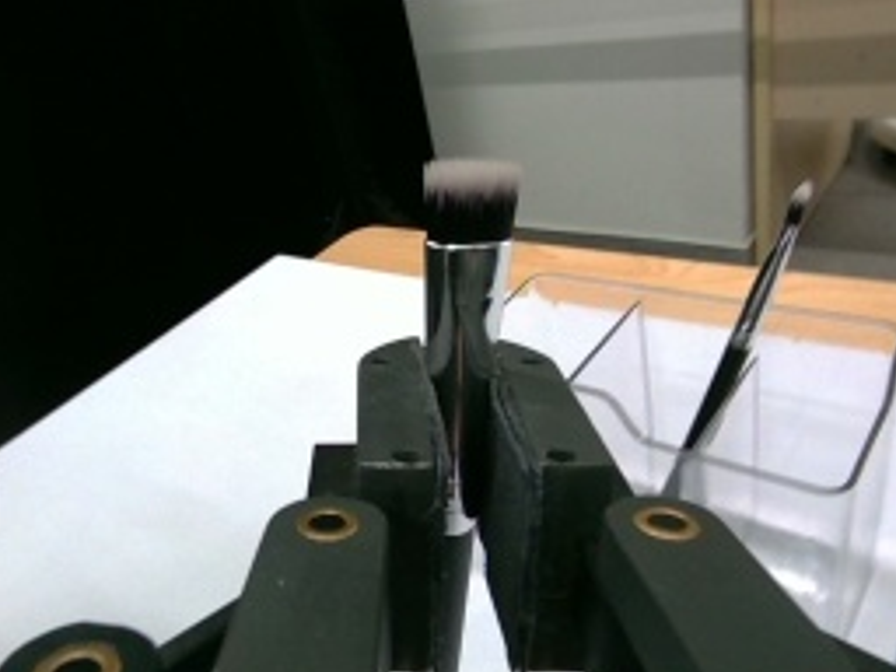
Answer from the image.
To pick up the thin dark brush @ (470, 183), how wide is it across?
1.1 centimeters
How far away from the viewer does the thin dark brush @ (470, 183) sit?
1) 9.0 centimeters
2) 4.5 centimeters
1
